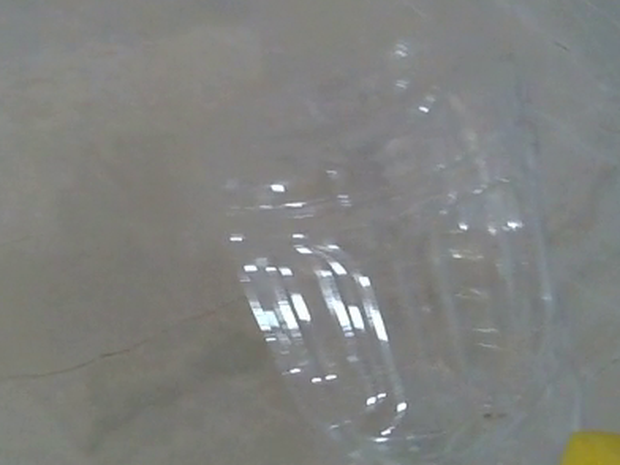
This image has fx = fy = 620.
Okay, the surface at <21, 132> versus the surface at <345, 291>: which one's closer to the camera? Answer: The surface at <21, 132>.
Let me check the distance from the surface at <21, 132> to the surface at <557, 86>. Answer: Approx. 15.1 cm.
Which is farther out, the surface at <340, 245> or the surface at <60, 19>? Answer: The surface at <340, 245>.
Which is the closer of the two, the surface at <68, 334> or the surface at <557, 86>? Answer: The surface at <68, 334>.
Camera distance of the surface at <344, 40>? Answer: Approx. 17.1 cm.
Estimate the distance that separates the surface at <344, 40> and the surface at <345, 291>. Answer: Approx. 6.9 cm.
